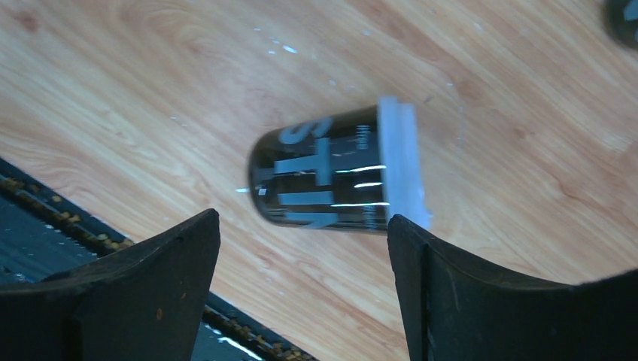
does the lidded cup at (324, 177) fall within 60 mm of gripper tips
yes
